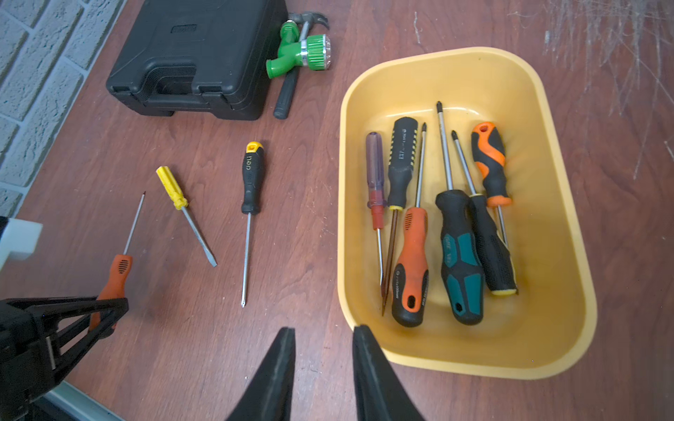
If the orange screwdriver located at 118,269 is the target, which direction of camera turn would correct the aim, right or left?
Left.

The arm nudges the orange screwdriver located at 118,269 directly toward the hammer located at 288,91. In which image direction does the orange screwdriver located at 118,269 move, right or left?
Right.

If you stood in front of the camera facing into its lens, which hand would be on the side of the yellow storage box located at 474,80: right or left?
Left.

